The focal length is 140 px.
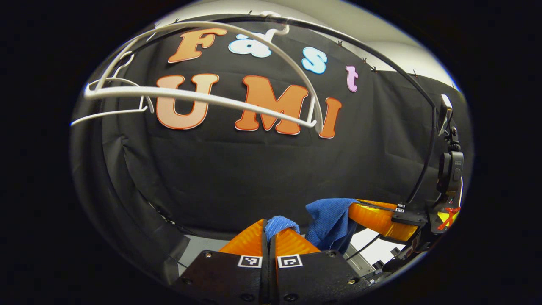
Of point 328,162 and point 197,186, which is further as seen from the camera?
point 328,162

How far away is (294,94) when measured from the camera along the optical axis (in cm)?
66.1

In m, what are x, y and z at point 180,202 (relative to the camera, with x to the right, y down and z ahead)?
(-0.578, 0.357, 0.672)

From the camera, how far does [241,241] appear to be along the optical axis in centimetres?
8.4

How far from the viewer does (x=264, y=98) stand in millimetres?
633

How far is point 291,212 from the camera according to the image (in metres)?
0.897

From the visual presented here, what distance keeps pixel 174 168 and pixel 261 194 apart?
532 mm

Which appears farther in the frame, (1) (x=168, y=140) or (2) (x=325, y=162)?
(2) (x=325, y=162)

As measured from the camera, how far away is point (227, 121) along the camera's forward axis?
60.9 centimetres

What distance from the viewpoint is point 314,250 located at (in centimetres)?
6.7

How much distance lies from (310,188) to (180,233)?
1.081 metres

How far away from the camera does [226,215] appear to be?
30.15 inches

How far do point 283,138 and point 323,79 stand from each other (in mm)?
509

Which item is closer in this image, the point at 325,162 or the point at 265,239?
the point at 265,239

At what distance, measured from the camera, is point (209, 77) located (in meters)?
0.511

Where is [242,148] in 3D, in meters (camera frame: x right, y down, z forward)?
(-0.140, -0.031, 0.664)

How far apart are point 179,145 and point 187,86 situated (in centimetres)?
34.3

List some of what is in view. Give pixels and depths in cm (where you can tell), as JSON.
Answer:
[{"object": "black wall", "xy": [237, 169], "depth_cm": 69.3}, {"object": "blue cloth", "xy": [328, 222]}, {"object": "white hanger", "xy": [199, 97]}]
